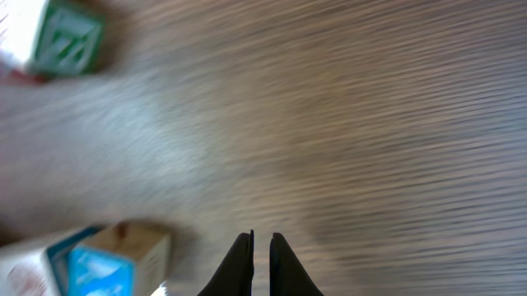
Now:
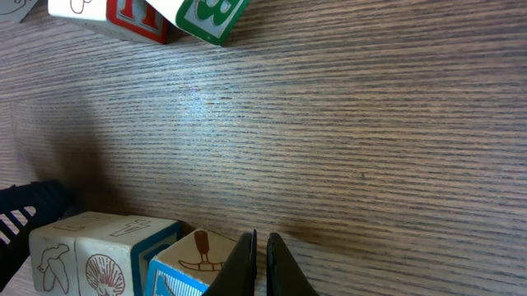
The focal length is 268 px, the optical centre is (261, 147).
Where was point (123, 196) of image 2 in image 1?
[33, 223]
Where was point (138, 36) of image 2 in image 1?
[8, 84]
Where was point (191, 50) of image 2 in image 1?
[62, 87]
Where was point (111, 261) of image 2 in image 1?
[18, 271]
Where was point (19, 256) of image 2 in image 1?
moved
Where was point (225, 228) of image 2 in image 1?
[124, 222]
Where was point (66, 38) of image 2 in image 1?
out of view
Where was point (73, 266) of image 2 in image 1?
out of view
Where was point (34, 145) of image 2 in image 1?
out of view
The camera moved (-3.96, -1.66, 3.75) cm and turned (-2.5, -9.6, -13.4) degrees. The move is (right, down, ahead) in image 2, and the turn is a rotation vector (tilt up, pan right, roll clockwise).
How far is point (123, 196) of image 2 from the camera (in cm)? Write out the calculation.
Same point in image 1: (33, 223)
Lens distortion: small
Without the rotation = (33, 223) rotated by (2.5, 9.6, 13.4) degrees = (94, 159)
Shift in y = 159 - 196 = -37 px
Pixels from centre = 159 - 147 = 12 px
Depth = (focal length * move down - pixels from centre * move ahead) / shift = (268 * (-1.66) - 12 * 3.75) / (-37) = (-444.88 - 45) / (-37) = -489.88 / (-37) = 13.2 cm
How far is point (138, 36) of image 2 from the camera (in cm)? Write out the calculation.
Same point in image 1: (8, 84)
Lens distortion: small
Without the rotation = (8, 84) rotated by (2.5, 9.6, 13.4) degrees = (98, 34)
Shift in x = 98 - 138 = -40 px
Pixels from centre = 98 - 261 = -163 px
Depth = (focal length * move right - pixels from centre * move ahead) / shift = (268 * (-3.96) - (-163) * 3.75) / (-40) = (-1061.28 - (-611.25)) / (-40) = -450.03 / (-40) = 11.3 cm
